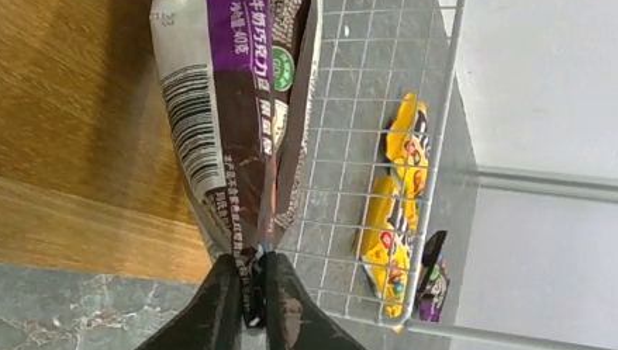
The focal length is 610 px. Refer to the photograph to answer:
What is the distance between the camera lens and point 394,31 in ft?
1.471

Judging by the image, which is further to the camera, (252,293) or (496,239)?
(496,239)

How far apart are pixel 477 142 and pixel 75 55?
81.3cm

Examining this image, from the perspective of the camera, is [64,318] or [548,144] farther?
[548,144]

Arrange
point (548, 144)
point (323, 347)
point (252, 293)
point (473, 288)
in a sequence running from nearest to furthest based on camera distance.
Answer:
point (323, 347) < point (252, 293) < point (548, 144) < point (473, 288)

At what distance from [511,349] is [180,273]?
794 millimetres

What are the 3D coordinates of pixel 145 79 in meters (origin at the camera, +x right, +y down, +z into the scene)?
(-0.049, -0.028, 0.177)

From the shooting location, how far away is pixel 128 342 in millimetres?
206

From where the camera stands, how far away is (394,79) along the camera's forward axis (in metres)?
0.463

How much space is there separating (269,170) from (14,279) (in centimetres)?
7.9

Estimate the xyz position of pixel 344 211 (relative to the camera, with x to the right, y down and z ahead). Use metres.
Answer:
(0.021, 0.024, 0.395)

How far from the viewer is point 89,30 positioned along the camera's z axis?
15.5 cm

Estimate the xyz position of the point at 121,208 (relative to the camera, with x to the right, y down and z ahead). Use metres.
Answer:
(-0.056, 0.010, 0.177)

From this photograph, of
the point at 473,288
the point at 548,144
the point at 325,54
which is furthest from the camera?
the point at 473,288

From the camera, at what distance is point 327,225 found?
0.370 metres

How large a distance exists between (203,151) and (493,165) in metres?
0.887

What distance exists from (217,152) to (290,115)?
8.8 cm

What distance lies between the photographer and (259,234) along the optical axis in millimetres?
133

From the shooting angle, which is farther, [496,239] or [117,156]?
[496,239]

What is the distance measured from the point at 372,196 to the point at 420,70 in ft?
0.564

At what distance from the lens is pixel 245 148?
136 mm

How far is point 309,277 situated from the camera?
35.3 centimetres

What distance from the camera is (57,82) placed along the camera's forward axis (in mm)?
147
